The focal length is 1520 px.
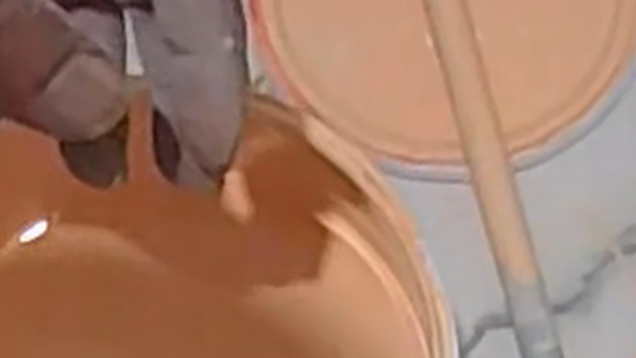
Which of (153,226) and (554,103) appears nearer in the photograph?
(153,226)

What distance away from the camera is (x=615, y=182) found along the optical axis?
636 mm

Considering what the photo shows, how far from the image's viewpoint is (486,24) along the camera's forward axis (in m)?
0.657

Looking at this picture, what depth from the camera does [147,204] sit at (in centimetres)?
53.7

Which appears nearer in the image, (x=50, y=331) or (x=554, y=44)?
(x=50, y=331)

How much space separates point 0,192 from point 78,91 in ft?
0.820

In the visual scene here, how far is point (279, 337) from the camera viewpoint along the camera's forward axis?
52.8 centimetres

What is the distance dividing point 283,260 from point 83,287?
0.070m

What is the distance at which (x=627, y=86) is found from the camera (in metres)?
0.651

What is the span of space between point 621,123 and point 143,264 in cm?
22.5

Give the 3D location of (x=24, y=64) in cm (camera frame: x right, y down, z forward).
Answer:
(-5.5, -2.2, 29.1)

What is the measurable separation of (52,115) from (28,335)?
0.255m

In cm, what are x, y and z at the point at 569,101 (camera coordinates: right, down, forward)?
(10.8, -3.3, 64.6)

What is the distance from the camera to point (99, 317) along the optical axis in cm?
53.7

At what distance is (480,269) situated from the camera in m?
0.633

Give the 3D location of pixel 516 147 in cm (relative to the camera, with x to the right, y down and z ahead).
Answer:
(8.4, -1.3, 64.3)

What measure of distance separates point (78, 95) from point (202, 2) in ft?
0.130

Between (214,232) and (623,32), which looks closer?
(214,232)

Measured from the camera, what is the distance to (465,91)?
0.649 meters

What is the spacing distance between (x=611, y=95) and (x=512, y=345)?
117mm

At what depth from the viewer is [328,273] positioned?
528 mm
